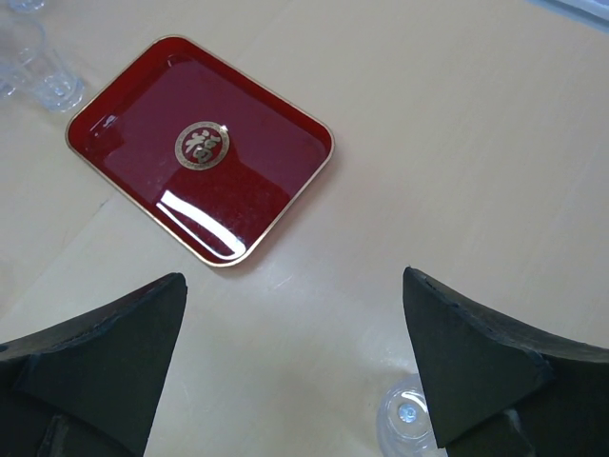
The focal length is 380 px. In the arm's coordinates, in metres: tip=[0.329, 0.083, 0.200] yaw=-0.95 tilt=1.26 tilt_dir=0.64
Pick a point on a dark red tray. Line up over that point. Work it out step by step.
Dark red tray: pixel (206, 149)
Spot straight below the gripper: (313, 334)
Error right in the image ~ -0.103 m
Error up in the image ~ 0.177 m
Image right, in the arm's axes = (cos(yaw), sin(yaw)) = (cos(-0.95), sin(-0.95)) = (0.582, -0.813)
Image up, in the arm's axes = (-sin(yaw), cos(yaw)) = (0.813, 0.582)
Move = error right * image right + error up * image up = -0.103 * (0.582, -0.813) + 0.177 * (0.813, 0.582) = (0.084, 0.187) m
Target = tip + move = (0.329, 0.083) + (0.084, 0.187) = (0.413, 0.270) m
Distance to move = sqrt(0.084**2 + 0.187**2) = 0.205 m
Lined up to begin with (within 0.02 m)? 0.205 >= 0.02, so no
